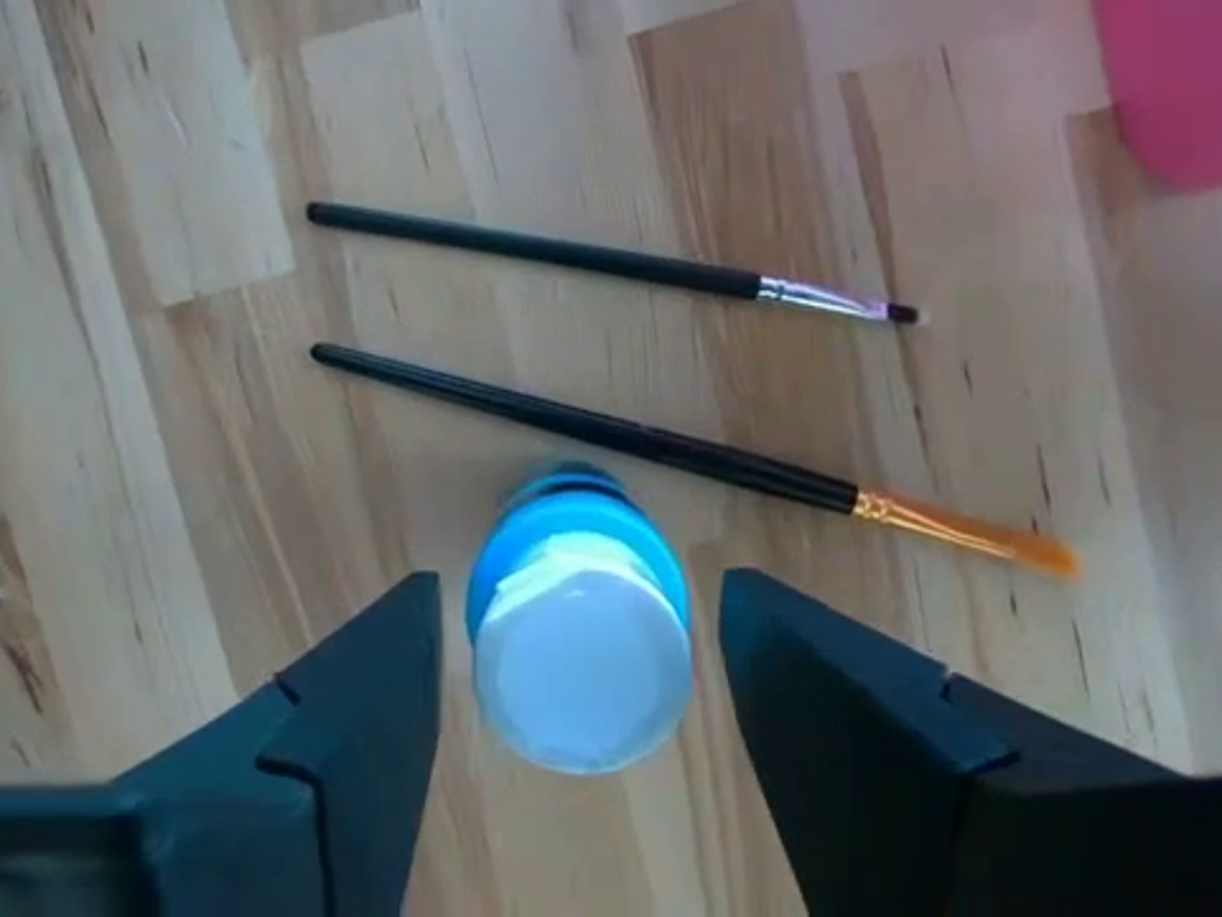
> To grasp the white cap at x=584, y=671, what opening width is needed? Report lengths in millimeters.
about 27 millimeters
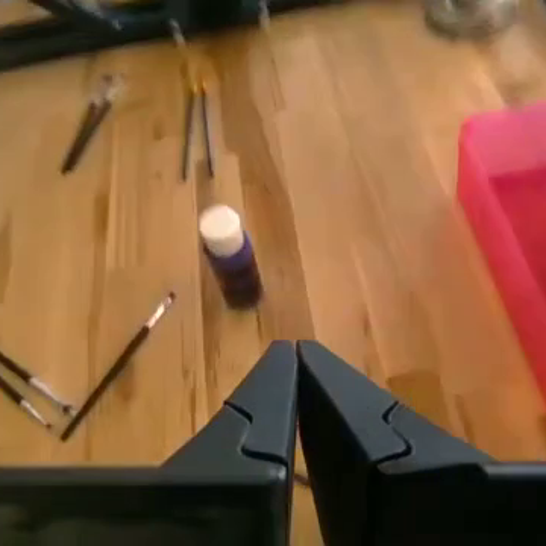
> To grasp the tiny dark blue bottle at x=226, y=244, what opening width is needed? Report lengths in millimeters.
about 30 millimeters
